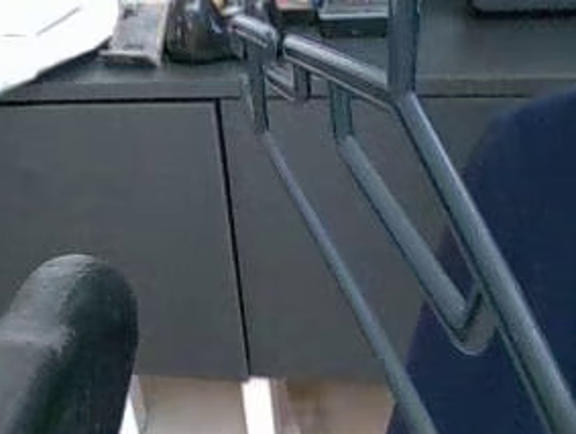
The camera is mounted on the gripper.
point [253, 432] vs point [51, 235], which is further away point [253, 432]
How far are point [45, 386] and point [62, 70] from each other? 77.4cm
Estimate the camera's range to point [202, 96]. 75.3cm
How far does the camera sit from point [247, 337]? 86.9cm
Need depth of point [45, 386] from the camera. 6.9cm
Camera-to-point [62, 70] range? 80.0cm
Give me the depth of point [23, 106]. 78.1cm
